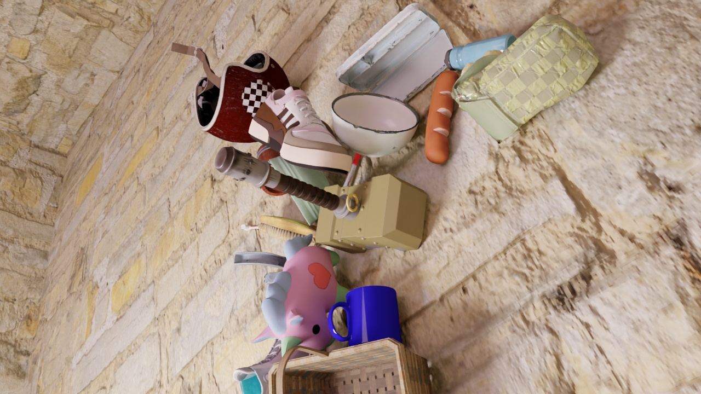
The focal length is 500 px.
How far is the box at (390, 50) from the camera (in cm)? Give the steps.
Edges: (353, 88), (434, 17)
True span parallel to the image plane ≈ 19.7 cm
Span in the image = √((434 - 353)² + (88 - 17)²) = 108 px
Distance = focal length × true span / span in the image = 500 × 19.7 / 108 = 91.2 cm
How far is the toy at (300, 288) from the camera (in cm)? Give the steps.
Edges: (316, 246), (283, 355)
True span parallel to the image plane ≈ 19.1 cm
Span in the image = √((316 - 283)² + (355 - 246)²) = 114 px
Distance = focal length × true span / span in the image = 500 × 19.1 / 114 = 83.8 cm
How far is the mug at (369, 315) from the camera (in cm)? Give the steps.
Edges: (327, 318), (399, 318)
True span parallel to the image plane ≈ 10.9 cm
Span in the image = 399 - 327 = 72 px
Distance = focal length × true span / span in the image = 500 × 10.9 / 72 = 75.7 cm
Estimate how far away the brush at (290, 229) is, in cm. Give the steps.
Edges: (259, 224), (316, 234)
True span parallel to the image plane ≈ 11.7 cm
Span in the image = √((316 - 259)² + (234 - 224)²) = 58 px
Distance = focal length × true span / span in the image = 500 × 11.7 / 58 = 100.9 cm
